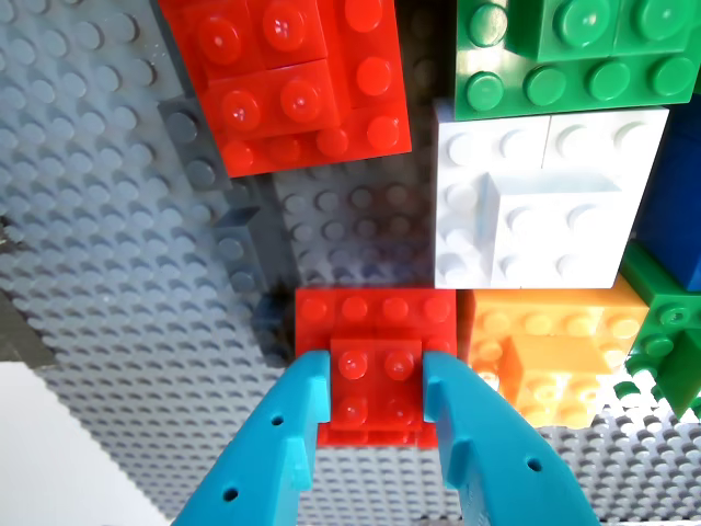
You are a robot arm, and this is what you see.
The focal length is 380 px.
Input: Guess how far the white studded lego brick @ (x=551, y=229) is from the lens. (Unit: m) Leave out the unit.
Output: 0.052
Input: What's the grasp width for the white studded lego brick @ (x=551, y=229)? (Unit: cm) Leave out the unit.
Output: 2.2
